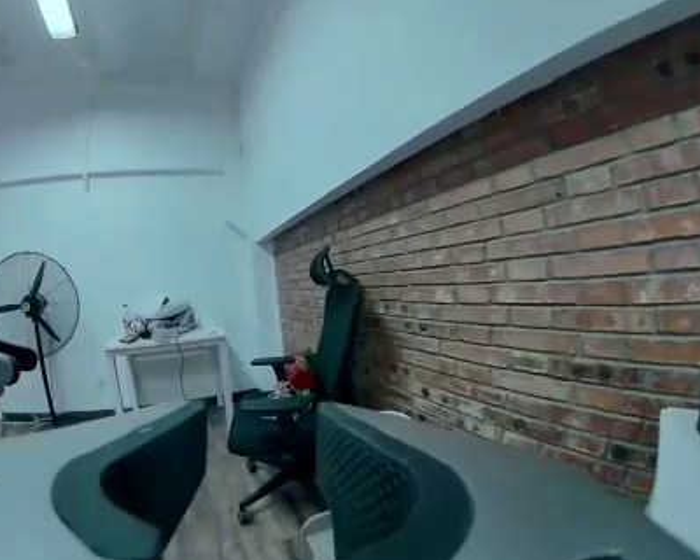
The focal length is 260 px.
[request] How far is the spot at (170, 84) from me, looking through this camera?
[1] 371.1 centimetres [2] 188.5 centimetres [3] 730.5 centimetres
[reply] 2
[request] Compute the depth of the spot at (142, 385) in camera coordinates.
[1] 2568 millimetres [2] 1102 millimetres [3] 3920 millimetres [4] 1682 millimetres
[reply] 4
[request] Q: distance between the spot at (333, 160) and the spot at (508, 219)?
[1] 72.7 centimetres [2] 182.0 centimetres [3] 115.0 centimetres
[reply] 1
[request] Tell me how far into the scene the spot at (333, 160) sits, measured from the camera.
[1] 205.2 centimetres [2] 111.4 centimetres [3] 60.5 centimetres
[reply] 2
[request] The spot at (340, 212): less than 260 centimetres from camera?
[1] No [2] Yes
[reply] 2
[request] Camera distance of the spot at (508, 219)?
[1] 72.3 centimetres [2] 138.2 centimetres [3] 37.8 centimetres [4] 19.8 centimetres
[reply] 1
